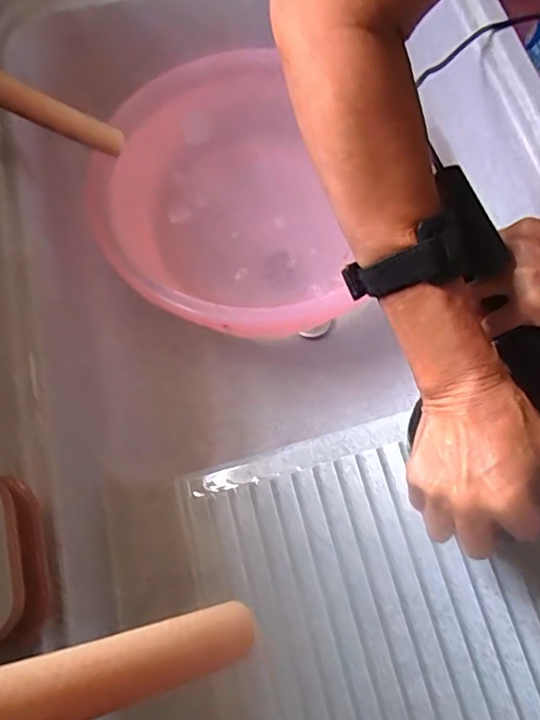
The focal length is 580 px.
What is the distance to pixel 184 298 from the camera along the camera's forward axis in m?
0.559

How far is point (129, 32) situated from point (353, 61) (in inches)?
19.86

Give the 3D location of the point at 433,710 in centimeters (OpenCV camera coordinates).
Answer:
(12.2, 26.3, 40.0)

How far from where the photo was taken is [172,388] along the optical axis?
2.115 feet

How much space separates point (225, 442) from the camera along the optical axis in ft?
1.998

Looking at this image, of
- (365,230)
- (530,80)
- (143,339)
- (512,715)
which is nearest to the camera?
(365,230)

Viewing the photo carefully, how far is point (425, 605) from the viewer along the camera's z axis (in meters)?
0.428

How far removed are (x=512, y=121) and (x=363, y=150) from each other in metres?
0.344

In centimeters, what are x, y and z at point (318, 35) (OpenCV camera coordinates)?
(2.4, -14.7, 28.2)

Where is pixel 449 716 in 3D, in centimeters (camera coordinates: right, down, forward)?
(13.3, 26.5, 39.5)

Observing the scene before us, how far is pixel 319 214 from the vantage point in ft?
2.295

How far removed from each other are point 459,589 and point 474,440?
17.0 cm

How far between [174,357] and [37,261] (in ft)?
0.556

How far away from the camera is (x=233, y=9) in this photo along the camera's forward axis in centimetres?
68.4

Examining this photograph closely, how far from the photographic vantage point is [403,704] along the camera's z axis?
16.05 inches

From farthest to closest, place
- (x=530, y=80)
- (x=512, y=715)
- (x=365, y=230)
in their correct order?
1. (x=530, y=80)
2. (x=512, y=715)
3. (x=365, y=230)

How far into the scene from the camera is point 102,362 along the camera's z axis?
25.01 inches

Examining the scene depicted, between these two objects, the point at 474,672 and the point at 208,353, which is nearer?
the point at 474,672

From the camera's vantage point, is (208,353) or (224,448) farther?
(208,353)

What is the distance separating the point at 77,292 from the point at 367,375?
329 millimetres

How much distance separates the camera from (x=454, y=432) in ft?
1.103

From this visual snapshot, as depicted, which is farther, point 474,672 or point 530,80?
point 530,80

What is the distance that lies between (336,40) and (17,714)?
0.958 ft
